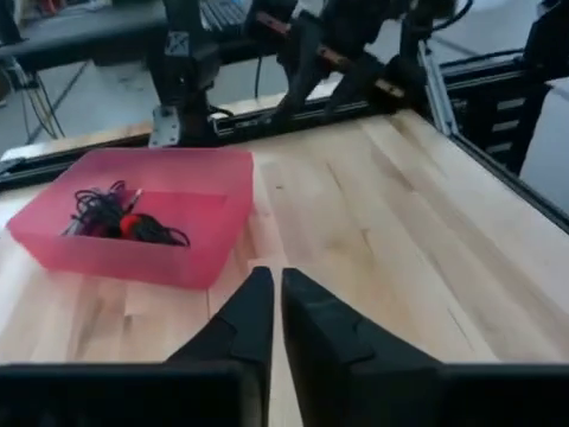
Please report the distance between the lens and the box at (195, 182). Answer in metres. roughly 0.528 metres
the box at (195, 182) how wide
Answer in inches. roughly 10.7 inches
